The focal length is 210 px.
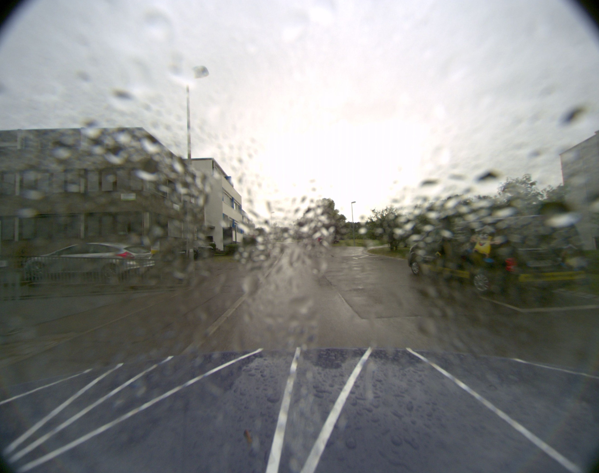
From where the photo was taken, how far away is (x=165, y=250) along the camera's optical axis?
17194 mm

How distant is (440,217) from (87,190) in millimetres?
23065

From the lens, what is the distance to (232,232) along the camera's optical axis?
2586 centimetres

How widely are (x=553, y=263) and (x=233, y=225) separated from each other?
30.4m

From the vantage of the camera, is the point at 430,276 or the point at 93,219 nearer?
the point at 430,276

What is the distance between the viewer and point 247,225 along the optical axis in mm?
56560

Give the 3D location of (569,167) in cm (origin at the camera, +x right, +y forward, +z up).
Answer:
(2352, 1879, 597)

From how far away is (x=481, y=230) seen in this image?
17.0 ft

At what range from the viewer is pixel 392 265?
1123cm

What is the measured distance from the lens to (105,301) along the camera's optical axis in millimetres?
6759

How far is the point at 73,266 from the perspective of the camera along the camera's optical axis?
26.4 ft

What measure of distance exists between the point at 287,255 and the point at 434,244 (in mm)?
14945

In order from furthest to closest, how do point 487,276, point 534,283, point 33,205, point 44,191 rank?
point 44,191 > point 33,205 > point 487,276 > point 534,283

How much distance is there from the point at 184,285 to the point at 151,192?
40.2ft

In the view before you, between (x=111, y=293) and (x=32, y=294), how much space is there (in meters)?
2.53

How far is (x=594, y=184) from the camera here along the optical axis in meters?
16.6

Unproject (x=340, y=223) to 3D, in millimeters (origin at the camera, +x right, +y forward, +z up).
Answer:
(8202, 42998, 2612)

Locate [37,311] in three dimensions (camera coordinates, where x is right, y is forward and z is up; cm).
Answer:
(-824, 665, -236)

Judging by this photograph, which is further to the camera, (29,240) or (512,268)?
(29,240)

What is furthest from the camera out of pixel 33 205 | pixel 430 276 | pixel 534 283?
pixel 33 205

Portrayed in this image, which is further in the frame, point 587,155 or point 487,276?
point 587,155

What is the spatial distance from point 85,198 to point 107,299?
13256 mm

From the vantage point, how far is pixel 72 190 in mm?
18868
